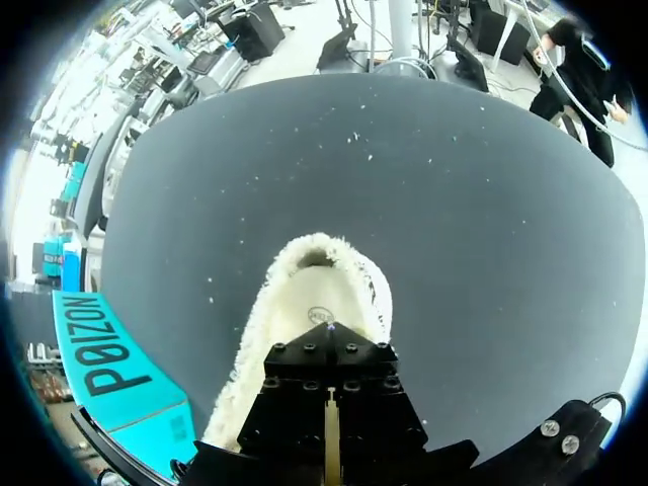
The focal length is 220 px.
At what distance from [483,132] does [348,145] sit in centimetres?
12.9

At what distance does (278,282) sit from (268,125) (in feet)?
0.557

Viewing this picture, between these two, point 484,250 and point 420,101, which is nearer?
point 484,250

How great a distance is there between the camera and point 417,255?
14.0 centimetres

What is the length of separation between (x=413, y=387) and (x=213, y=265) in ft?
0.657

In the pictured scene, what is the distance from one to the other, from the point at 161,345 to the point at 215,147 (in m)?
0.258

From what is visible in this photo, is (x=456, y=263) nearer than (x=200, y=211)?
Yes

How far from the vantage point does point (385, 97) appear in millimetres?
163

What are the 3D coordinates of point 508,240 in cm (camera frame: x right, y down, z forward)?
(13.8, -0.7, 12.3)

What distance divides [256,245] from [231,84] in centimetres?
189.8

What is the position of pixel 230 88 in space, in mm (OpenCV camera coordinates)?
(-825, -1328, 1258)

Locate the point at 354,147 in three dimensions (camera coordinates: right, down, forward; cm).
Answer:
(2.1, -8.4, 16.2)

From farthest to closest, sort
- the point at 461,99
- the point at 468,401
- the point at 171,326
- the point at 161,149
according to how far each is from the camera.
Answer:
the point at 161,149 → the point at 171,326 → the point at 461,99 → the point at 468,401

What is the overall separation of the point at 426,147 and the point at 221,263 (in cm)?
20.5

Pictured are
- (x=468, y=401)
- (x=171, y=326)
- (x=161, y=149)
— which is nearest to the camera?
(x=468, y=401)

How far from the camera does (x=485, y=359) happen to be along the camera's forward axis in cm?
11.5

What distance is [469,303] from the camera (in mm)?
126

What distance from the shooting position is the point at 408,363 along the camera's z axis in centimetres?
13.1

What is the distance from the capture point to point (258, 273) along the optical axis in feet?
0.547

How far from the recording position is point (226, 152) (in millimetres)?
198

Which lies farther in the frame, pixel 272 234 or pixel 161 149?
pixel 161 149

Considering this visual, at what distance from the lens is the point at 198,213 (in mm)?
195

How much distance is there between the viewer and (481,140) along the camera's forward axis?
0.136 metres
